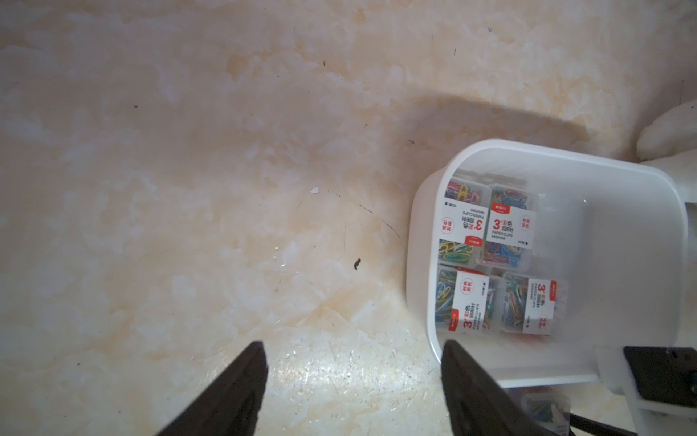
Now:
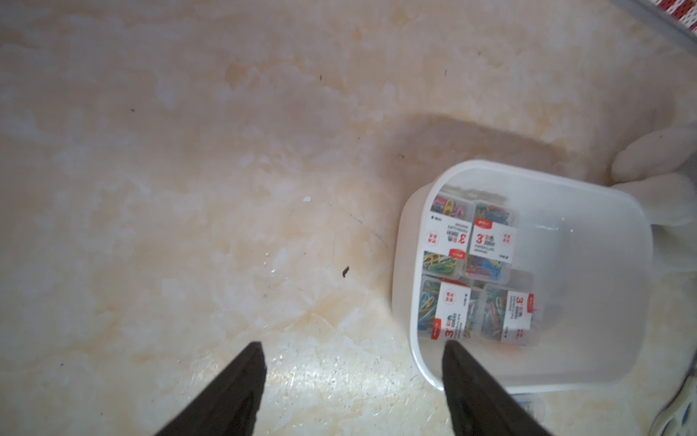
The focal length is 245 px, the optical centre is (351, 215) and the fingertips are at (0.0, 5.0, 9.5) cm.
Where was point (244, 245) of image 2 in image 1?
[252, 239]
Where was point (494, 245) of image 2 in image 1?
[512, 230]
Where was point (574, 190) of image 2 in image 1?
[598, 168]
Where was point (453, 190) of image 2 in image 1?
[467, 175]
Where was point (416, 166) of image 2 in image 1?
[426, 151]
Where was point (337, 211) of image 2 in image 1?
[346, 201]
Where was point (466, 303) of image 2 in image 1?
[485, 292]
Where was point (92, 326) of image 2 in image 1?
[106, 325]
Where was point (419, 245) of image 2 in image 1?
[433, 234]
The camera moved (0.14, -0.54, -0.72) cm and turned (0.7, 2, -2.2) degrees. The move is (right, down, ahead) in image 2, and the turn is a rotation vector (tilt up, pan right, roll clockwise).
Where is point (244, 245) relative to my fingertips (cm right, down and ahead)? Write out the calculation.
In image 1: (252, 239)
Lens distortion: small
With the camera's turn undone = (252, 239) rotated by (-0.7, -2, 2.2) degrees = (241, 238)
Parallax in y = 238 - 245 = -7 px, too small to triangulate
Estimated depth ~ 20.2 cm
Right of the camera ~ -8.9 cm
Down from the camera ~ 2.3 cm
From the fingertips = (right, down, depth) - fingertips = (-8.9, 2.3, 20.2) - (0.0, 5.0, 9.5) = (-8.9, -2.7, 10.7) cm
Between the fingers? no
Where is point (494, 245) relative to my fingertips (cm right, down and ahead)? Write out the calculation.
In image 1: (512, 230)
Lens distortion: small
With the camera's turn undone = (512, 230) rotated by (-0.7, -2, 2.2) degrees = (499, 239)
Parallax in y = 239 - 245 = -6 px, too small to triangulate
Estimated depth ~ 22.8 cm
Right of the camera ~ 13.3 cm
Down from the camera ~ 2.5 cm
From the fingertips = (right, down, depth) - fingertips = (13.3, 2.5, 22.8) - (0.0, 5.0, 9.5) = (13.3, -2.5, 13.3) cm
Between the fingers? no
